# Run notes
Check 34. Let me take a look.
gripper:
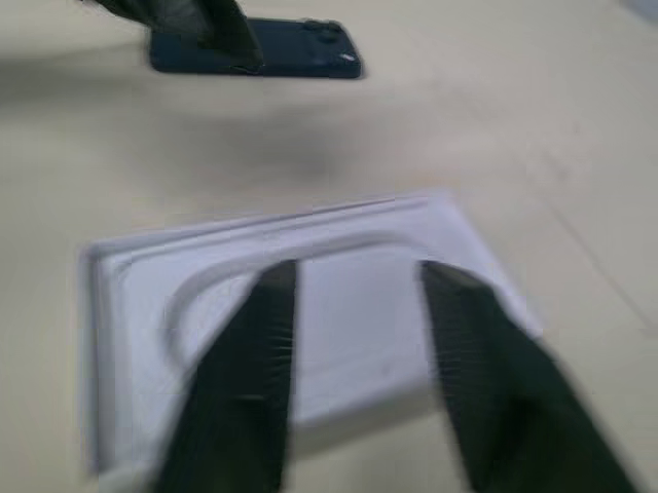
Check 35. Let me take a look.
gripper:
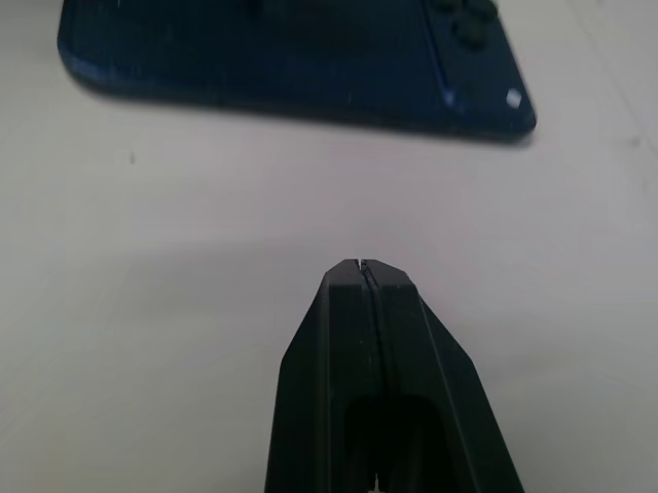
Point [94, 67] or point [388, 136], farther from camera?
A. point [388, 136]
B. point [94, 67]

A

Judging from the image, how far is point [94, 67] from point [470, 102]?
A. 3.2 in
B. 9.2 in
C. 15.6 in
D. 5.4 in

D

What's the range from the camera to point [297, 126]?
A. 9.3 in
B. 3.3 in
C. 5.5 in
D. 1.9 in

C

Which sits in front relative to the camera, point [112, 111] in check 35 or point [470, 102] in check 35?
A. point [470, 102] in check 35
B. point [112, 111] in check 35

B

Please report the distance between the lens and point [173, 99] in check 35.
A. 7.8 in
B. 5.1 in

B

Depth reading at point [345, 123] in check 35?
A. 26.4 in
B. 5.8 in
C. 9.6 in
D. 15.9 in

B

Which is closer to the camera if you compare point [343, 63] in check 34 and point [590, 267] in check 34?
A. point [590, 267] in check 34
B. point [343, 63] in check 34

A

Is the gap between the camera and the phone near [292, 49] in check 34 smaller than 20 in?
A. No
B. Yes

B

